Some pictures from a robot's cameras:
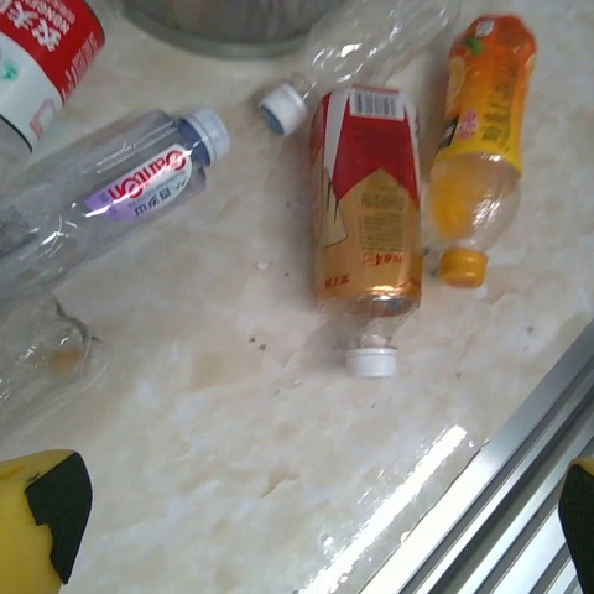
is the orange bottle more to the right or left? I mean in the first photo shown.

right

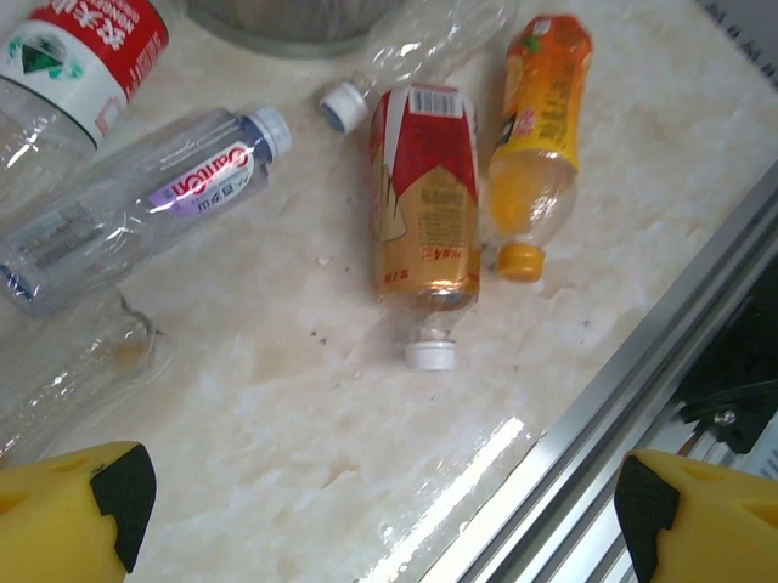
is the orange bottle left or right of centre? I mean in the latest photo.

right

